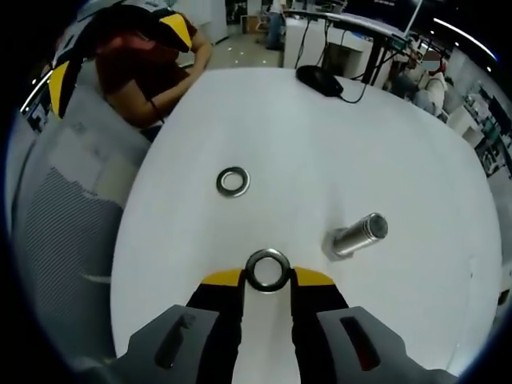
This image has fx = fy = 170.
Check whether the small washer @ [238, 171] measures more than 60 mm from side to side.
No.
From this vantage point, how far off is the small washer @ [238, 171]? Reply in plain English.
Roughly 183 mm.
